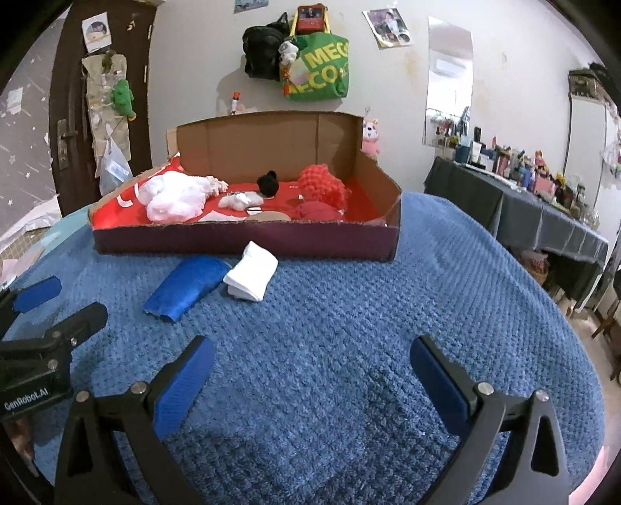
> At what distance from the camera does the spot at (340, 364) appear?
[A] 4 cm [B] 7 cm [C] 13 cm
[C]
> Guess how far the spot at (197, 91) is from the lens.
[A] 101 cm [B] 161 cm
[A]
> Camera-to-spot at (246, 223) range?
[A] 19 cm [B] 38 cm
[A]
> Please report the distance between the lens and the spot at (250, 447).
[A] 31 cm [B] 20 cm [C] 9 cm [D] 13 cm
[C]
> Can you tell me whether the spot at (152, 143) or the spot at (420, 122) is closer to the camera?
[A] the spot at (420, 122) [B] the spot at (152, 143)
[A]
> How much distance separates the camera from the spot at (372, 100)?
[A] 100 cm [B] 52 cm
[A]
